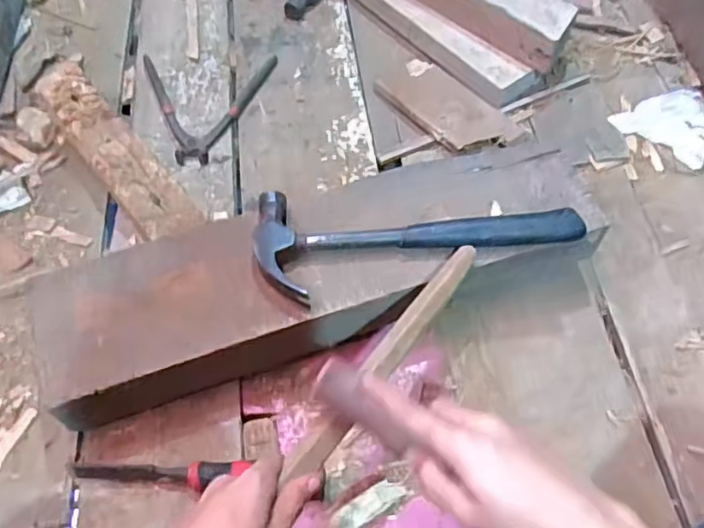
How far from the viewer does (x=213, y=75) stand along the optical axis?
0.884 meters

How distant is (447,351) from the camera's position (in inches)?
25.65

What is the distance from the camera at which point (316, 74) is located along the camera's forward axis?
2.882 ft

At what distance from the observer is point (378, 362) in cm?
49.2

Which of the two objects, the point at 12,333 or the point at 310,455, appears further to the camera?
the point at 12,333

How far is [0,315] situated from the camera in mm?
686

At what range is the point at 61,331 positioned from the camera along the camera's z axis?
0.566 m

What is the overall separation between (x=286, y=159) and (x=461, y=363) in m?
0.346

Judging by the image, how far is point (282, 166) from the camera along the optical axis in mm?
786

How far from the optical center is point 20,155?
2.606ft

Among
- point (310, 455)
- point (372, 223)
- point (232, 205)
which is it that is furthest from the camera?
point (232, 205)

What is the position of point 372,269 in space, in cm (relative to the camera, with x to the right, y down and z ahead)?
(2.1, 0.5, 60.3)

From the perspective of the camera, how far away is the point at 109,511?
1.852 feet

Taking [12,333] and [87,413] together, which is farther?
[12,333]

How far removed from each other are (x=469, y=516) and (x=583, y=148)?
21.85 inches

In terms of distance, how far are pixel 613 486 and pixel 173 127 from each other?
0.674 metres

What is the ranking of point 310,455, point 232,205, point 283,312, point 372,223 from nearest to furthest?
point 310,455 < point 283,312 < point 372,223 < point 232,205

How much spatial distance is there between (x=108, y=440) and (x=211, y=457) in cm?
10.8

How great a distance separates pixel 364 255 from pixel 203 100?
398 millimetres

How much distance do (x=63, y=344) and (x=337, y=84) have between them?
0.514m

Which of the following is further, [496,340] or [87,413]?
[496,340]

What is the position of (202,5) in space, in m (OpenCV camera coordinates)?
(-0.234, -0.406, 0.958)

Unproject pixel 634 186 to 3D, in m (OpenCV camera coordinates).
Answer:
(0.356, -0.097, 0.769)
